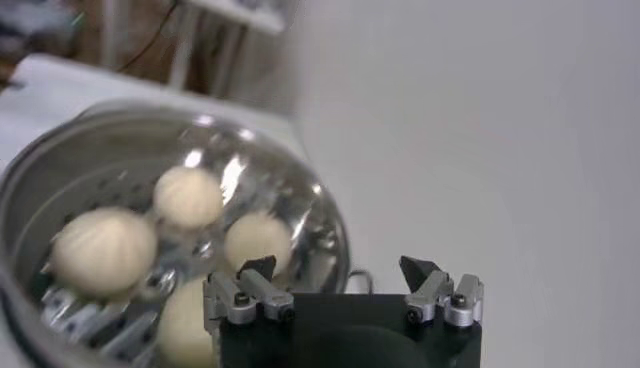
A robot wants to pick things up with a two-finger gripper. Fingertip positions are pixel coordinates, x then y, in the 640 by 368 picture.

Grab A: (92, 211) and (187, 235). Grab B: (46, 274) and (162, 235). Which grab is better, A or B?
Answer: B

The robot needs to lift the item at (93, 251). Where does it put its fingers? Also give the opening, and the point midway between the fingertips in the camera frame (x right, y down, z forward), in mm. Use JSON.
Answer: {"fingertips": [[49, 239], [159, 263]], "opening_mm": 87, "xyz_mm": [-188, 58, 282]}

